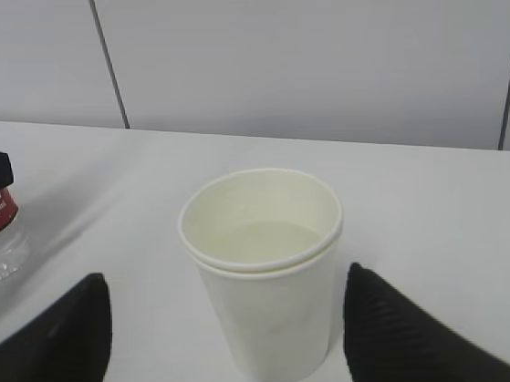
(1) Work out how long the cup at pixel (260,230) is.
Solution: 0.107 m
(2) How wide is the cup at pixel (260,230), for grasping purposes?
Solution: 0.061 m
